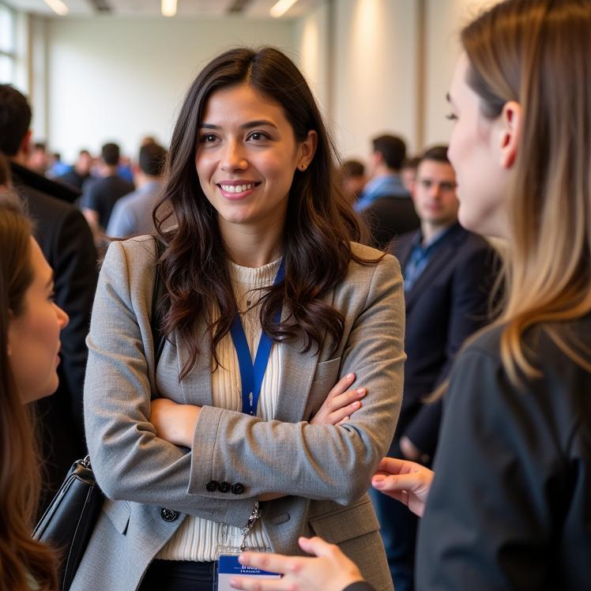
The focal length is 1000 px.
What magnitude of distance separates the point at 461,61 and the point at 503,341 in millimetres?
384

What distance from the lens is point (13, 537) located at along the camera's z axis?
1202 millimetres

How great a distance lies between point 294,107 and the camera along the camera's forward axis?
1904 mm

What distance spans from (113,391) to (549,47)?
967mm

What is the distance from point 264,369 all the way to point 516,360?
0.82 meters

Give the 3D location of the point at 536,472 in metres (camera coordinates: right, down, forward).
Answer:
(0.24, 0.18, 1.00)

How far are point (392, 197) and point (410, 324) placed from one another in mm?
2066

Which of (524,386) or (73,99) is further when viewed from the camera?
(73,99)

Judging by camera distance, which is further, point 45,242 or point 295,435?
point 45,242

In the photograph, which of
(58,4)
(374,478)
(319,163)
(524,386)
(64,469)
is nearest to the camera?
(524,386)

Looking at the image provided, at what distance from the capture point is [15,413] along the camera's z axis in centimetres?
120

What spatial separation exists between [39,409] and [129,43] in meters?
19.7

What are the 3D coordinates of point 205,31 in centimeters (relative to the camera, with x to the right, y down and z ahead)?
(-191, -560, 2154)

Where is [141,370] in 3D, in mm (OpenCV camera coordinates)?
(-273, 132, 1768)

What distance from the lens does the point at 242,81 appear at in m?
1.86

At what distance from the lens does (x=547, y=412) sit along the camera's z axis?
39.6 inches

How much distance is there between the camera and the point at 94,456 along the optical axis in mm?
1701

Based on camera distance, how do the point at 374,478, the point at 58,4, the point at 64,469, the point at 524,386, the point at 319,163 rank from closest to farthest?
1. the point at 524,386
2. the point at 374,478
3. the point at 319,163
4. the point at 64,469
5. the point at 58,4

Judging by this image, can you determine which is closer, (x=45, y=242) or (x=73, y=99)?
(x=45, y=242)

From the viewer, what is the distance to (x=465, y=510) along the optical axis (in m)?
1.02

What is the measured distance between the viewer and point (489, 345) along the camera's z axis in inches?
41.3

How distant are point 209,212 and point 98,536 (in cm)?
64

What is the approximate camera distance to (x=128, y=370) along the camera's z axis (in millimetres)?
1741
